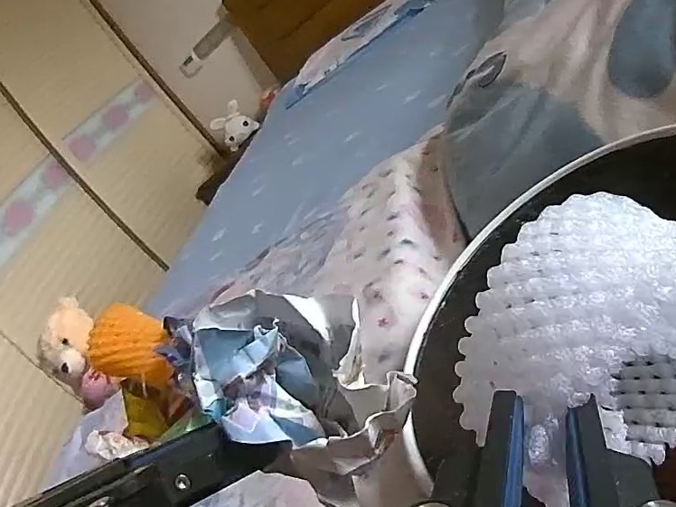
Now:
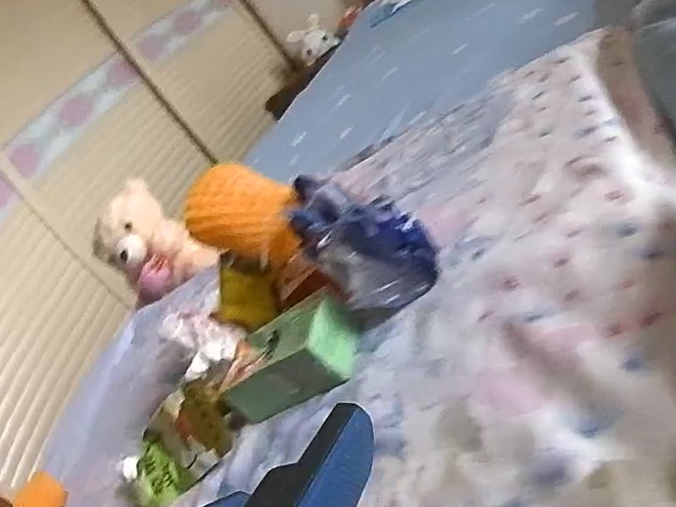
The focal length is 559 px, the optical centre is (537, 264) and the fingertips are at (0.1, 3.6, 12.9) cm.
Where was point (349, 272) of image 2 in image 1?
[201, 400]
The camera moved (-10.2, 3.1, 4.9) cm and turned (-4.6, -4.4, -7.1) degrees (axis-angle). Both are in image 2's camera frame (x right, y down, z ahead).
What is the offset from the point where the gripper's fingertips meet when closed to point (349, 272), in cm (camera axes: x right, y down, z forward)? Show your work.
Match in image 1: (201, 400)
Lens distortion: too large to triangulate
Depth by eye ≈ 26.9 cm
Right of the camera ≈ -9.4 cm
Down from the camera ≈ 0.4 cm
From the fingertips = (right, down, depth) − fingertips = (-9.4, 0.4, 26.9) − (0.1, 3.6, 12.9) = (-9.5, -3.2, 14.0) cm
Between the fingers? no
